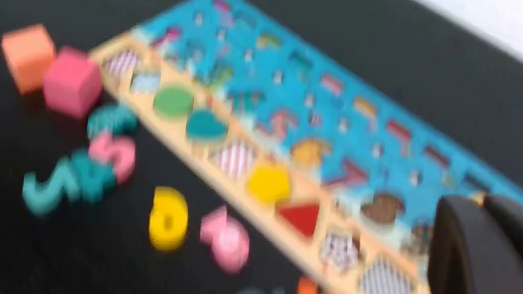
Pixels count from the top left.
Relative to the camera, the teal heart located at (205,125) sits at a depth of 0.520 m.
Edge to edge, the teal heart located at (205,125) spans 0.034 m.
